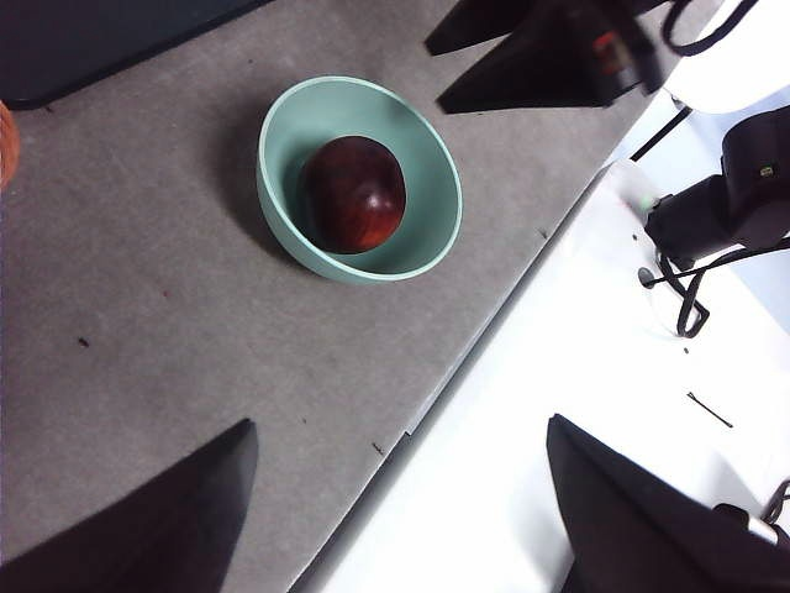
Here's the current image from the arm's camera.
* **the teal bowl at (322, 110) offset from gripper (L/R):** Left by 1.9 inches.
* **gripper approach distance the teal bowl:** 9.7 inches.
* **wrist-cam vertical offset from the gripper axis to the teal bowl:** Up by 2.3 inches.
